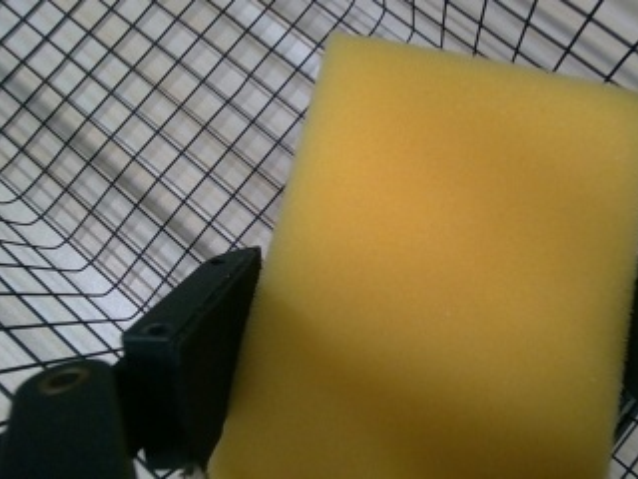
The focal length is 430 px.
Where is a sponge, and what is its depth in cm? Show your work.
Position in the image: (453, 280)
Edge pixels: (269, 254), (629, 318)
Span in pixels = √((629 − 269)² + (318 − 254)²) = 366 px
Physical span ≈ 6.7 cm
Depth = focal length × physical span ÷ span in pixels = 430 × 6.7 ÷ 366 = 7.9 cm
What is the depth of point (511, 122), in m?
0.081
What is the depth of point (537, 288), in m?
0.078
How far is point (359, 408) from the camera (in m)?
0.077
